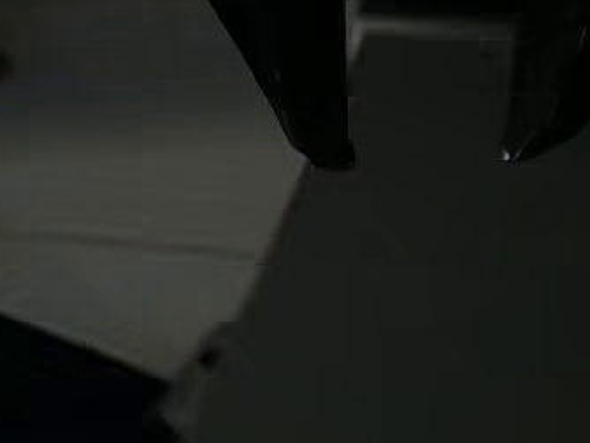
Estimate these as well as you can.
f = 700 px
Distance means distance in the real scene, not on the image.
| pixel 39,355 / pixel 46,336 distance | 1.2 inches |
| real distance pixel 21,72 to pixel 157,273 | 10.2 inches |
| est. distance pixel 25,78 to pixel 165,415 | 16.3 inches |
| depth reading for pixel 21,72 | 30.6 inches |
| pixel 157,273 range from camera | 32.6 inches |
| lens-to-pixel 20,361 distance | 35.8 inches |
